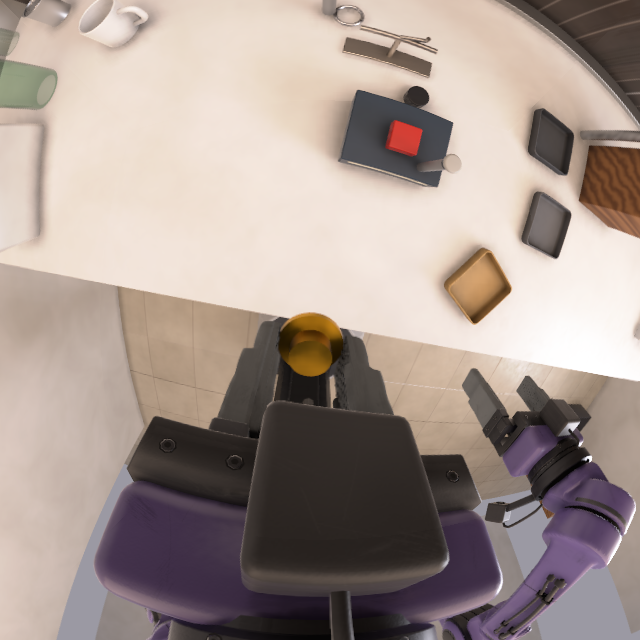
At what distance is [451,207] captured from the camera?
1.214 ft

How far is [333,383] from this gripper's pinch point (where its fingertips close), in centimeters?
156.6

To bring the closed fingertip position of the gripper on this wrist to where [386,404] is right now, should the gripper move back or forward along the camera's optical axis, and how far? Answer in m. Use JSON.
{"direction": "back", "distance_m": 0.051}

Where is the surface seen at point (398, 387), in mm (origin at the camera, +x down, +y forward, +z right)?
(431, 1704, 501)

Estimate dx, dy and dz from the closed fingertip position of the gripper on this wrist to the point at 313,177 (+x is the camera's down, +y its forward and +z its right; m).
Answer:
(-0.215, 0.197, -0.003)

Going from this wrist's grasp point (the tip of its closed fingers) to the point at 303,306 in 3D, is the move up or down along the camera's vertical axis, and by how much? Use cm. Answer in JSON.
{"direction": "up", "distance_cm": 3.8}

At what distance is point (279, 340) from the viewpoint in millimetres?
150

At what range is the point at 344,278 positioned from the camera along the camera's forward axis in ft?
1.388

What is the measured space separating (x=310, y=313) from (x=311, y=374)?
32 millimetres

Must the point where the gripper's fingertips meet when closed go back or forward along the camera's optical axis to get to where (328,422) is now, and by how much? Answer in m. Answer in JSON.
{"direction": "back", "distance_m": 0.106}

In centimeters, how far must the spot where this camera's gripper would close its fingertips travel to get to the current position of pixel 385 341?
144.0

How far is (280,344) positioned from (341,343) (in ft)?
0.109

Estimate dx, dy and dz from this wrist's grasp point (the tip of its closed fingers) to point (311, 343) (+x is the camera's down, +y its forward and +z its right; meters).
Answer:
(-0.005, -0.021, 0.002)

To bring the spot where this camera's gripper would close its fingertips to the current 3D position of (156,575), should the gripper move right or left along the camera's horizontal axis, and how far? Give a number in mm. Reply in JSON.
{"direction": "left", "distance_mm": 24}

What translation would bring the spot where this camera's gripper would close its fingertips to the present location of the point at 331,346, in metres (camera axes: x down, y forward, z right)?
(-0.003, -0.007, 0.012)

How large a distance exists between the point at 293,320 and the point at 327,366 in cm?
3.0

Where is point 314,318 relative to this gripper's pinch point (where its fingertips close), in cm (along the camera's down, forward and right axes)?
(-1.8, -1.3, 0.3)

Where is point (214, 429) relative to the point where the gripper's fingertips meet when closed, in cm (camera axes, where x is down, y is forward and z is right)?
(1.6, -8.1, -2.6)

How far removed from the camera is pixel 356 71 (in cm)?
27.9

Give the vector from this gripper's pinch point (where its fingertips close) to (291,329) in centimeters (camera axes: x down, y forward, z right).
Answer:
(-1.2, -1.2, -0.9)
